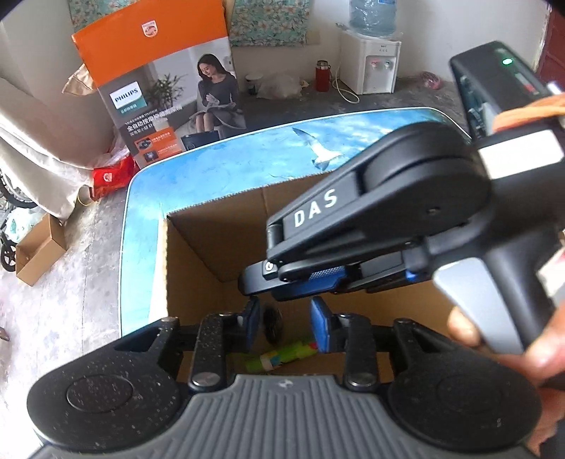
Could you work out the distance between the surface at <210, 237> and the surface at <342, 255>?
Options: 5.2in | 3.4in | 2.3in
5.2in
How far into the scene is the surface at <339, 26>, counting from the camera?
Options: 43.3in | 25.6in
43.3in
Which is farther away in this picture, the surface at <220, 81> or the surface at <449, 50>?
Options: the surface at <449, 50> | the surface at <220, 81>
the surface at <449, 50>
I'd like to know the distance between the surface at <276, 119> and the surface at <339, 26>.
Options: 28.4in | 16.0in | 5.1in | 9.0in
28.4in
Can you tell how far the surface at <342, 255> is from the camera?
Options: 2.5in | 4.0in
4.0in
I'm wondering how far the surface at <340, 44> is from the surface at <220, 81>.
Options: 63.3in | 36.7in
36.7in
